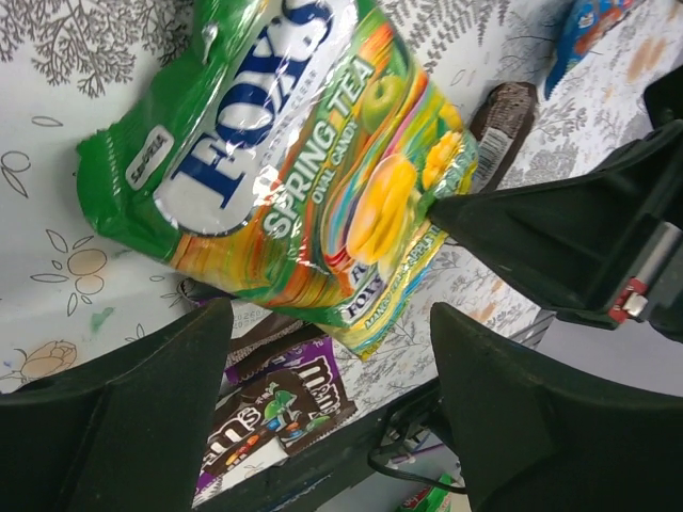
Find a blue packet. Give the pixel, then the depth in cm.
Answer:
(592,21), 24.6 cm

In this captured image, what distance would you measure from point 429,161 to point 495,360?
0.402ft

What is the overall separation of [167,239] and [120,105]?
4.6 cm

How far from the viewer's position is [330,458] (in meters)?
0.383

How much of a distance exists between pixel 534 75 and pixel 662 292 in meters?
0.179

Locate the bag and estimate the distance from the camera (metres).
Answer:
(288, 160), 0.141 metres

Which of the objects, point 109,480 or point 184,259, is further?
point 184,259

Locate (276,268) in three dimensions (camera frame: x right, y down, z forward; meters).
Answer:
(-0.020, 0.003, 0.151)

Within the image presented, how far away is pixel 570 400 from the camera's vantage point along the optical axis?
63 millimetres

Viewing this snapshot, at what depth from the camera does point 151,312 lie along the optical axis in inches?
7.08

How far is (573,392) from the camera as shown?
7.0 centimetres

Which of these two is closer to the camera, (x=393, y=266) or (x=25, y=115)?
(x=25, y=115)

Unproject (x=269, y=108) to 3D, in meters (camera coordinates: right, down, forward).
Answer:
(-0.020, -0.048, 0.131)

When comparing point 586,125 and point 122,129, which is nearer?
point 122,129

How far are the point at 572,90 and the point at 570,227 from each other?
0.651 feet

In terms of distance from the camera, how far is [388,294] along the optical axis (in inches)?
7.70

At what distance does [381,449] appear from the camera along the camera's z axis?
440 mm

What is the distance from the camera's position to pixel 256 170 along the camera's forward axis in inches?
5.35

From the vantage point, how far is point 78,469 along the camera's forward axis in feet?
0.204
